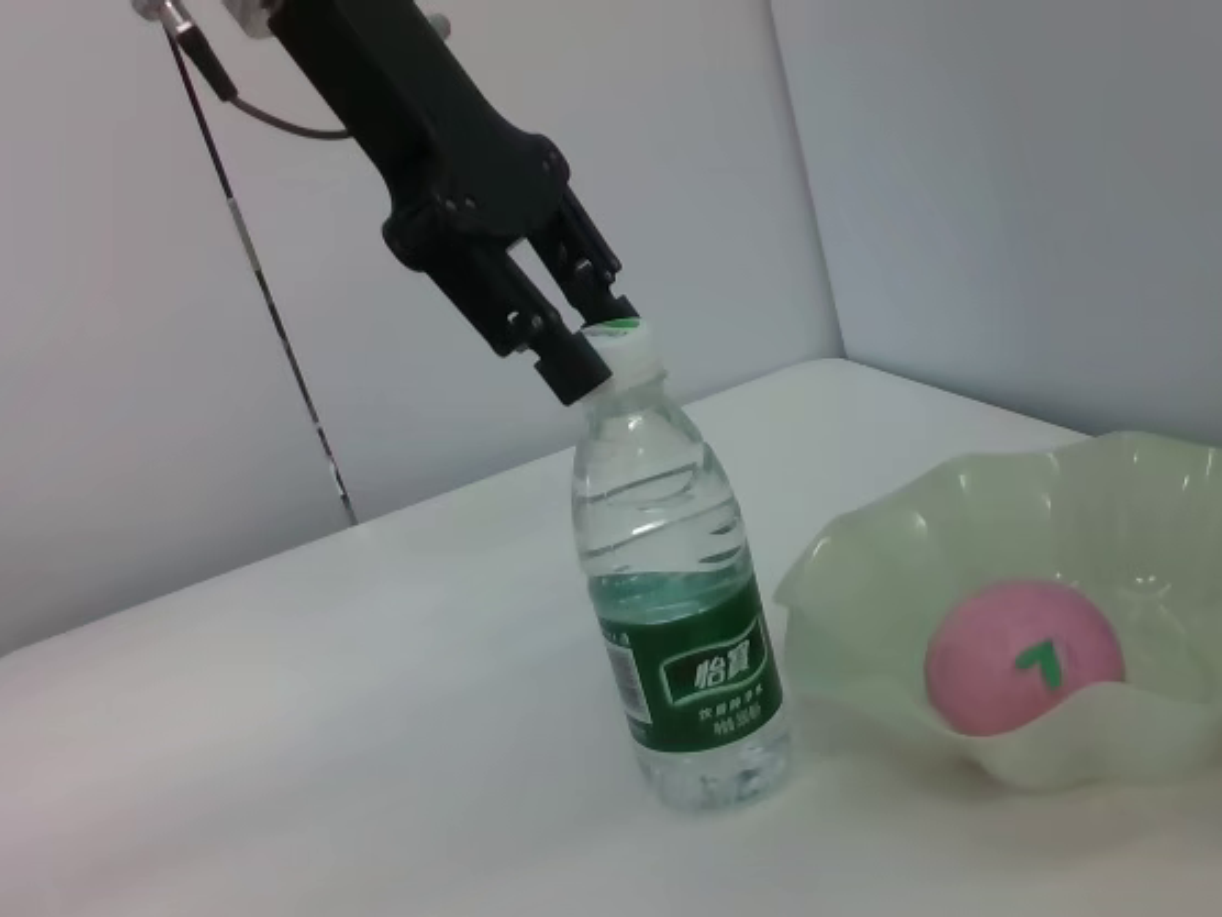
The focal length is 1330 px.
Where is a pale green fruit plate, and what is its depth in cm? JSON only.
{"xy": [1205, 548], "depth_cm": 53.8}
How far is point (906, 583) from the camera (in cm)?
55.4
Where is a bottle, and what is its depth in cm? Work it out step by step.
Pixel: (662, 539)
Edge pixels: (607, 323), (727, 805)
Span in pixels = √((727 - 607)² + (805 - 323)²) = 497 px
True span ≈ 17.8 cm
Depth = focal length · true span / span in pixels = 1330 · 17.8 / 497 = 47.6 cm
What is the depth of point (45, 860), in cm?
56.9
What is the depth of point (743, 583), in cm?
46.3
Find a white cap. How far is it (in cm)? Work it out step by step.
Pixel: (623, 341)
Edge pixels: (617, 322), (631, 384)
Span in pixels = √((631 - 617)² + (384 - 322)²) = 64 px
True span ≈ 2.1 cm
Depth = focal length · true span / span in pixels = 1330 · 2.1 / 64 = 43.6 cm
